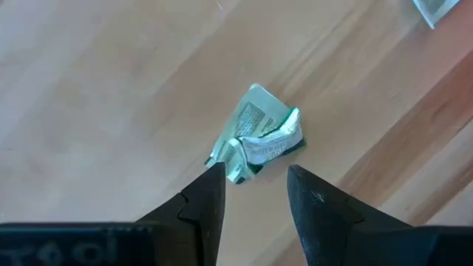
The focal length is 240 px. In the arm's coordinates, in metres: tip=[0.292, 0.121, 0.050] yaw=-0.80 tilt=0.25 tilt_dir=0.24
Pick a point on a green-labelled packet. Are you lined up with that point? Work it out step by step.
Green-labelled packet: at (260, 137)
Where the gripper would land: (245, 155)
Gap right in the picture ≈ 0.011 m
Gap up in the picture ≈ 0.011 m
Picture right, in the arm's axes = (cos(yaw), sin(yaw)) = (cos(-0.80), sin(-0.80)) = (0.697, -0.717)
Picture up, in the arm's axes = (-sin(yaw), cos(yaw)) = (0.717, 0.697)
Move = gap right * picture right + gap up * picture up = 0.011 * (0.697, -0.717) + 0.011 * (0.717, 0.697) = (0.016, 0.000) m
New position = tip + move = (0.292, 0.121) + (0.016, 0.000) = (0.308, 0.121) m
Length of the move = sqrt(0.016^2 + 0.000^2) = 0.016 m
Lined up (within 0.02 m)? 0.016 < 0.02, so yes
